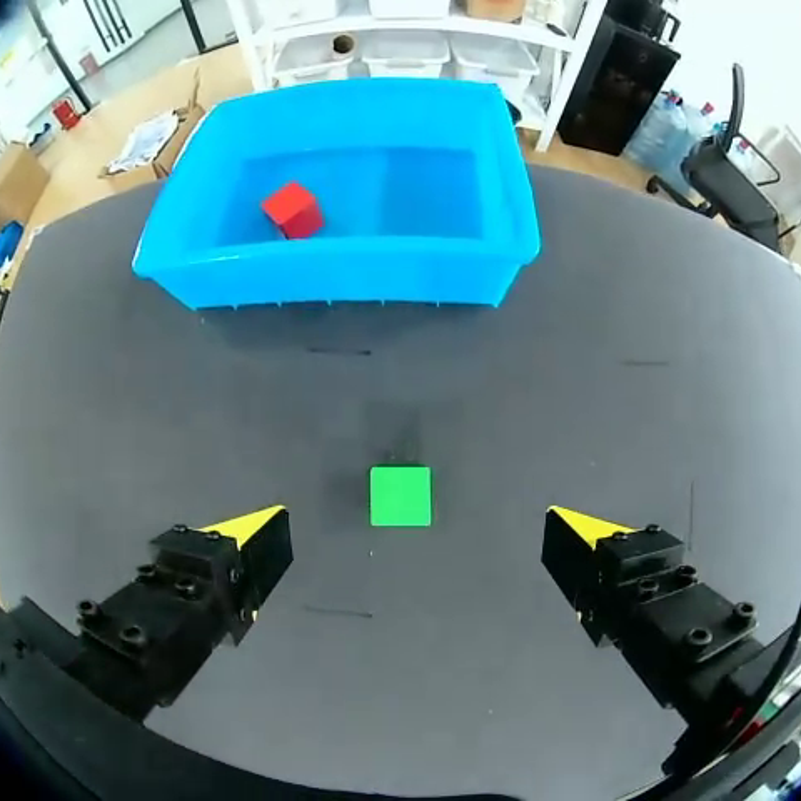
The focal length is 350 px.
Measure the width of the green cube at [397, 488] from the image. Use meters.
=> 0.028 m
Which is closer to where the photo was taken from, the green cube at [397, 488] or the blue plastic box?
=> the green cube
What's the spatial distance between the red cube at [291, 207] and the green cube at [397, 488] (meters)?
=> 0.180 m
